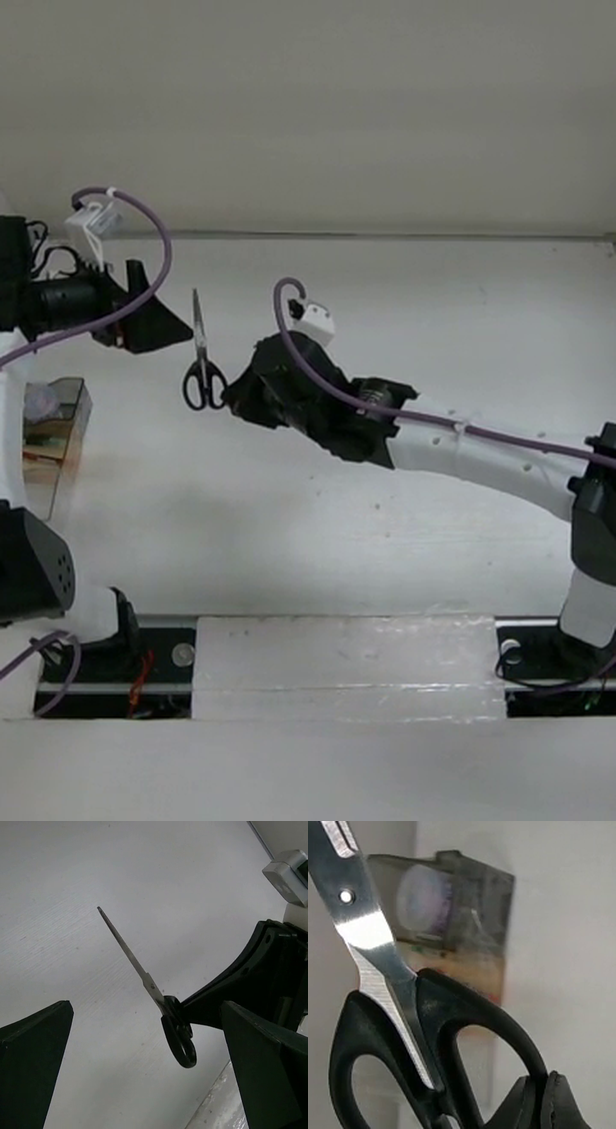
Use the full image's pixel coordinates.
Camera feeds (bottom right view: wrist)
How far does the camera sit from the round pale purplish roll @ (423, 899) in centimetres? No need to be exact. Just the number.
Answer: 47
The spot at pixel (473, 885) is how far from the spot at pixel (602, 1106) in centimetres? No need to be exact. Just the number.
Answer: 21
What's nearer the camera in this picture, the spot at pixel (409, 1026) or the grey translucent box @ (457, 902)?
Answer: spot at pixel (409, 1026)
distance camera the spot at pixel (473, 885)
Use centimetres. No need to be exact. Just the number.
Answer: 43
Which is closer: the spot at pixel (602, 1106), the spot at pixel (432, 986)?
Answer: spot at pixel (432, 986)
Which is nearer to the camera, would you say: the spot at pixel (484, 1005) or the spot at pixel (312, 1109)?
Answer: spot at pixel (484, 1005)
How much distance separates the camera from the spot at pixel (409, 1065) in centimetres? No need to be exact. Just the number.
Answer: 15
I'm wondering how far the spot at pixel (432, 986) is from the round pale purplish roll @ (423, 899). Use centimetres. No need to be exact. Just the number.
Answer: 34
